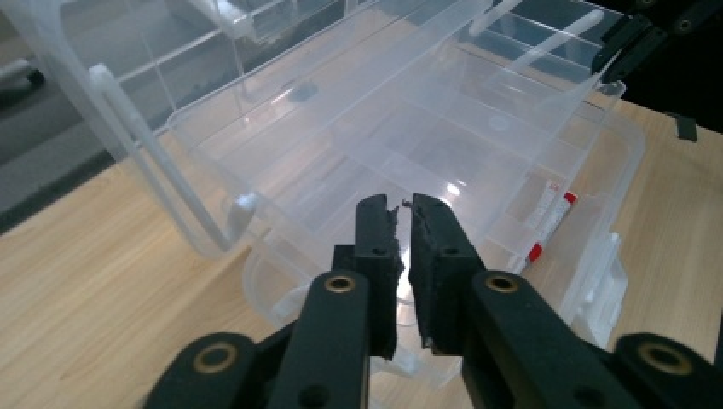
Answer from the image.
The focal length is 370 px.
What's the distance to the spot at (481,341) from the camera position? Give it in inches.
around 2.7 inches
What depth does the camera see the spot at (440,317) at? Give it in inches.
around 3.2 inches
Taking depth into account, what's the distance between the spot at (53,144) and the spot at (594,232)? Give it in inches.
around 64.4 inches
